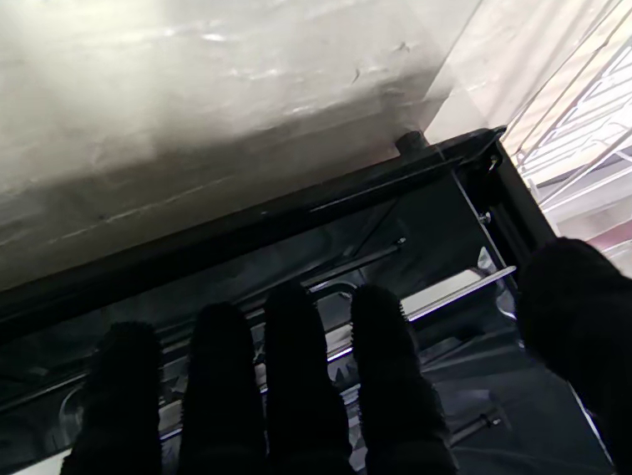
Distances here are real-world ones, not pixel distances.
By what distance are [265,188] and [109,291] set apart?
0.288 ft

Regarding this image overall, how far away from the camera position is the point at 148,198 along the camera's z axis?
0.18 metres

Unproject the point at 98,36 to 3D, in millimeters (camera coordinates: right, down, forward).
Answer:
(-49, -46, 110)

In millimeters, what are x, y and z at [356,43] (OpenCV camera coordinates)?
(14, -63, 152)

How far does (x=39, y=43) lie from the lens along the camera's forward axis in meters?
0.11

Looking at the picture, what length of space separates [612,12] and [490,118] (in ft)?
0.26

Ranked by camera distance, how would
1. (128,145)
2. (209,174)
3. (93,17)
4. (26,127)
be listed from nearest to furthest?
(93,17), (26,127), (128,145), (209,174)

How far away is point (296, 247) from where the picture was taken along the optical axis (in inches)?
7.16

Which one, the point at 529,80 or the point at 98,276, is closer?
the point at 98,276

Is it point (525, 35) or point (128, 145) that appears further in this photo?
point (525, 35)

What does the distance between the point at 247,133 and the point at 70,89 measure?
0.210ft

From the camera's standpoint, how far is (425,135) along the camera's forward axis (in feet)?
0.82

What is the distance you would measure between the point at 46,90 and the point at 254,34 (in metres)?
0.05

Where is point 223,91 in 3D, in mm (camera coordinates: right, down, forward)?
(-28, -45, 146)

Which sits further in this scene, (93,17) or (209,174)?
(209,174)

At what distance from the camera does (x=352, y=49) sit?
0.15 metres

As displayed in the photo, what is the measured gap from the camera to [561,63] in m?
0.24

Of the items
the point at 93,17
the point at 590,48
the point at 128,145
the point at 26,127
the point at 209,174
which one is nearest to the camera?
the point at 93,17

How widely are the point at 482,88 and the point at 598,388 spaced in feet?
0.63

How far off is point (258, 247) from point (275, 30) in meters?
0.08

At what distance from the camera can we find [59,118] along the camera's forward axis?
0.421ft

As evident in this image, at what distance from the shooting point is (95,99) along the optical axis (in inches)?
5.01

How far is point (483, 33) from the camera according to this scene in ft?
0.58
